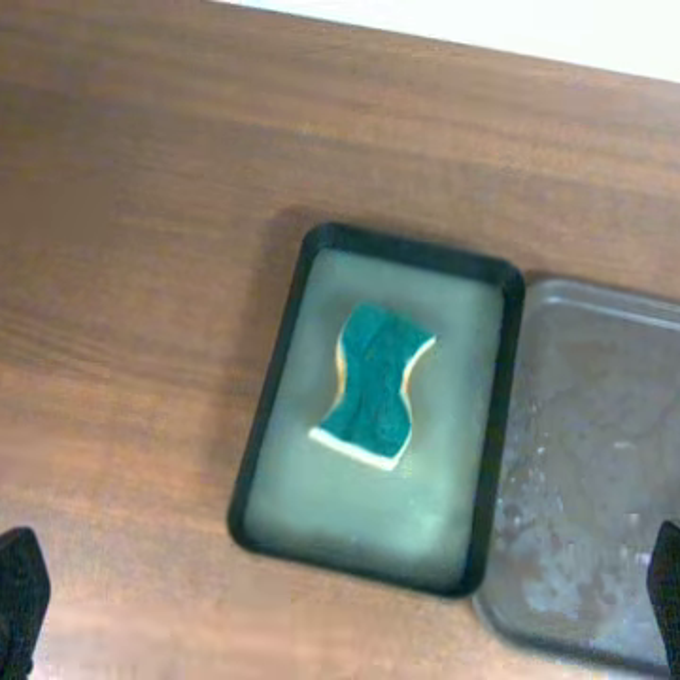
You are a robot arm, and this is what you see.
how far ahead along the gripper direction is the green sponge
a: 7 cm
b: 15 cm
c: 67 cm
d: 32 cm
d
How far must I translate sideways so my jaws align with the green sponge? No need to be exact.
1 cm right
